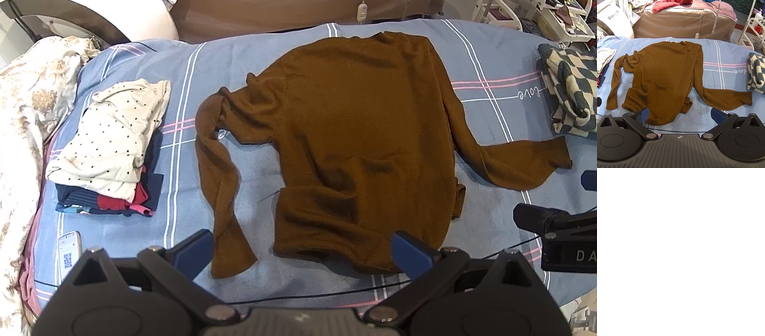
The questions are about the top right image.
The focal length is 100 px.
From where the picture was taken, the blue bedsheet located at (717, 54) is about 504 millimetres away.
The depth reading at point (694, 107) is 392 millimetres.
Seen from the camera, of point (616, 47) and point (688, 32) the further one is point (688, 32).
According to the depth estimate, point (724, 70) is 463 millimetres from the camera.
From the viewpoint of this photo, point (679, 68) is 469 millimetres away.
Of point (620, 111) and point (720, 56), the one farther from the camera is point (720, 56).
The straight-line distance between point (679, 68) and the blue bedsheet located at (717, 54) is 240 millimetres.
